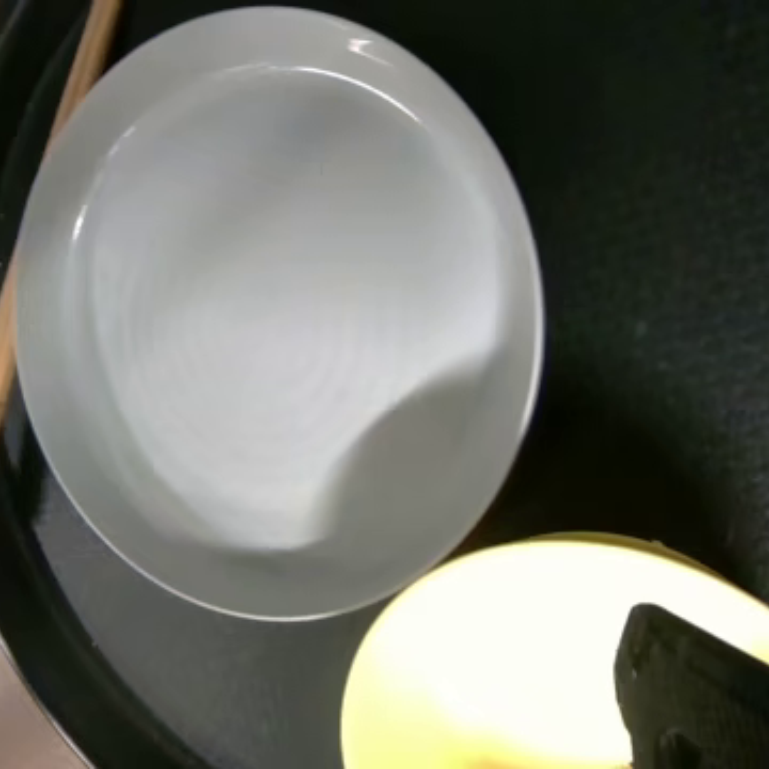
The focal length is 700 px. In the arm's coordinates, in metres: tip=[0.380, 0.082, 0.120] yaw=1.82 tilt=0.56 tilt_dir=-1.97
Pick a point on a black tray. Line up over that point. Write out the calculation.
Black tray: pixel (733, 137)
Going straight down, the gripper lands at: (465, 470)
Error right in the picture ≈ 0.061 m
Error up in the picture ≈ 0.088 m
Picture right, in the arm's axes = (cos(yaw), sin(yaw)) = (cos(1.82), sin(1.82)) = (-0.247, 0.969)
Picture up, in the arm's axes = (-sin(yaw), cos(yaw)) = (-0.969, -0.247)
Move = error right · picture right + error up · picture up = 0.061 · (-0.247, 0.969) + 0.088 · (-0.969, -0.247) = (-0.100, 0.037) m
Goal = tip + move = (0.380, 0.082) + (-0.100, 0.037) = (0.280, 0.119) m
Distance to move = √((-0.100)² + 0.037²) = 0.107 m
Lined up before moving (within 0.02 m)? 0.107 ≥ 0.02, so no
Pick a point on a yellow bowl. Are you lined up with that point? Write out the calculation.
Yellow bowl: pixel (477, 693)
Going straight down, the gripper lands at: (465, 470)
Error right in the picture ≈ 0.007 m
Error up in the picture ≈ -0.062 m
Picture right, in the arm's axes = (cos(yaw), sin(yaw)) = (cos(1.82), sin(1.82)) = (-0.247, 0.969)
Picture up, in the arm's axes = (-sin(yaw), cos(yaw)) = (-0.969, -0.247)
Move = error right · picture right + error up · picture up = 0.007 · (-0.247, 0.969) + (-0.062) · (-0.969, -0.247) = (0.058, 0.022) m
Goal = tip + move = (0.380, 0.082) + (0.058, 0.022) = (0.438, 0.104) m
Distance to move = √(0.058² + 0.022²) = 0.062 m
Lined up (within 0.02 m)? 0.062 ≥ 0.02, so no
